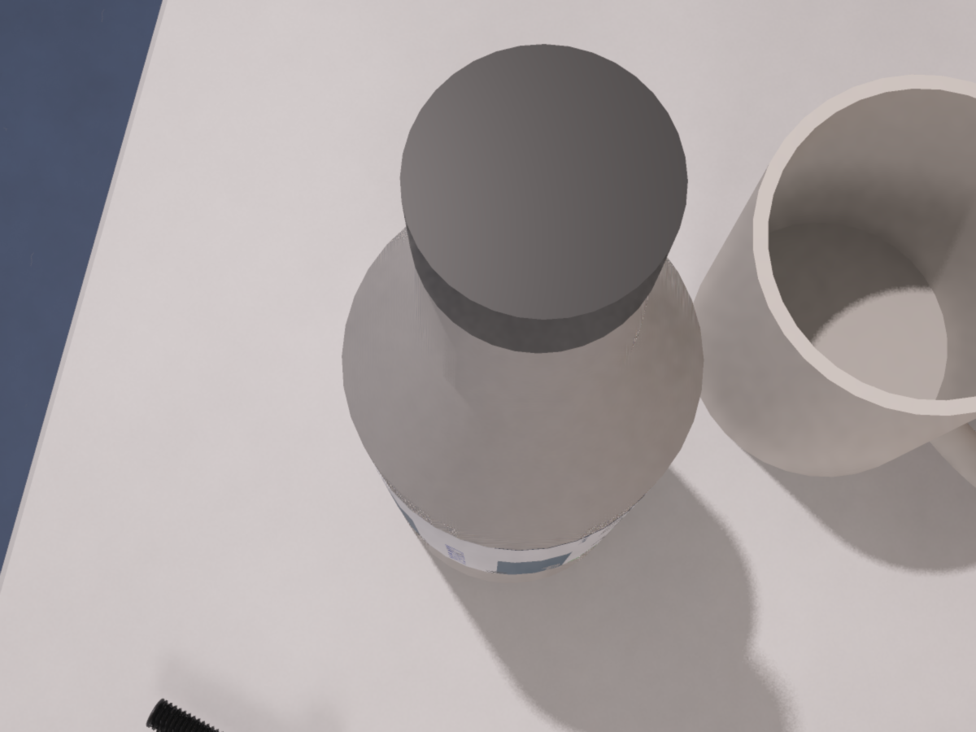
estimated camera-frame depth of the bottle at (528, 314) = 15.1 centimetres.
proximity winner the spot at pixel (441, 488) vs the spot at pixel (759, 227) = The spot at pixel (441, 488).
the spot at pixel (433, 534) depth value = 28.6 centimetres.
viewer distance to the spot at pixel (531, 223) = 15.3 centimetres.
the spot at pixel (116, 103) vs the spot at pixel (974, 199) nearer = The spot at pixel (974, 199).
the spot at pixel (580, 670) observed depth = 37.1 centimetres.
